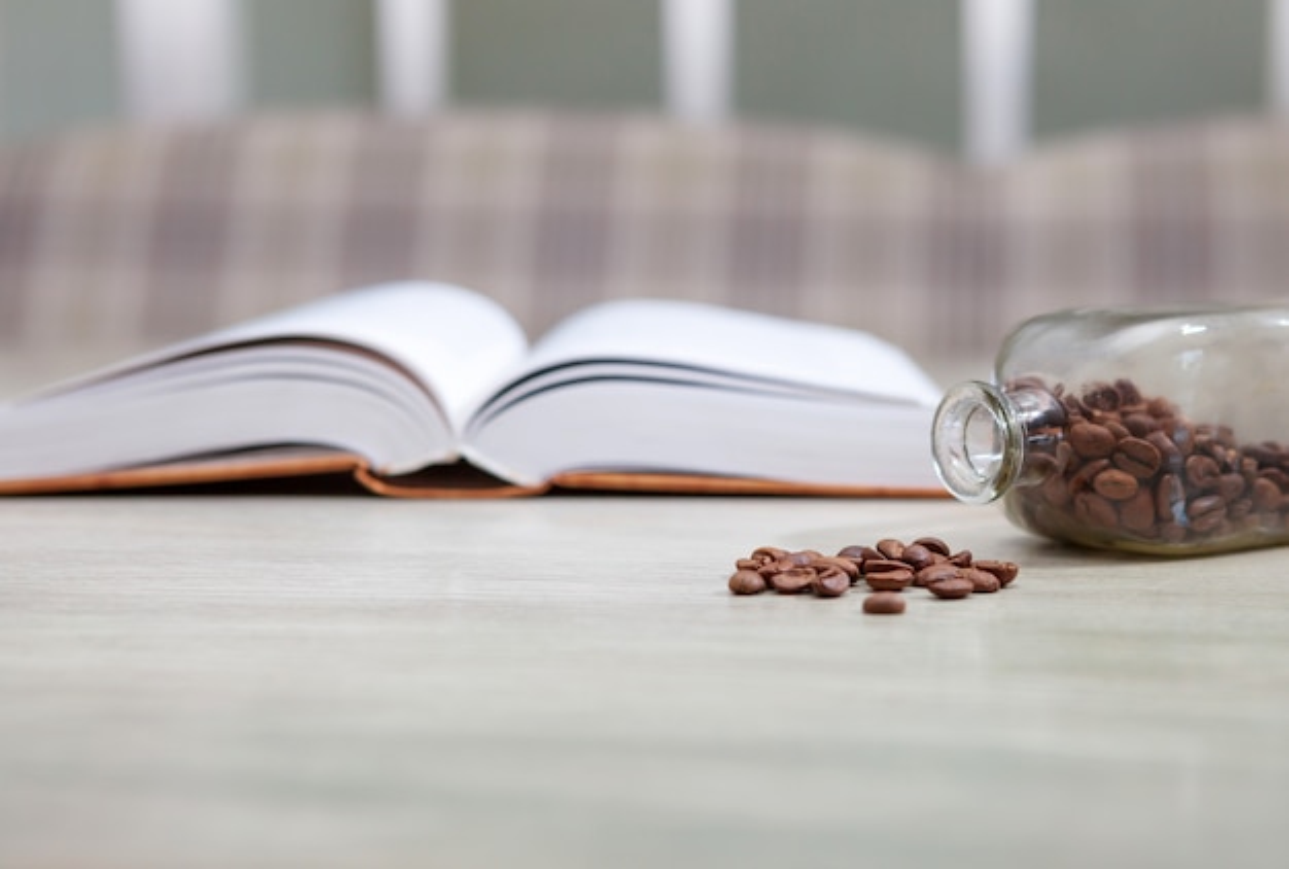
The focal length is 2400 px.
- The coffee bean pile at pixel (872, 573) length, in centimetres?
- 6.3 centimetres
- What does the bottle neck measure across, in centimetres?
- 3.2 centimetres
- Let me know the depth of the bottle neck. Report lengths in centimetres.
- 55.2 centimetres
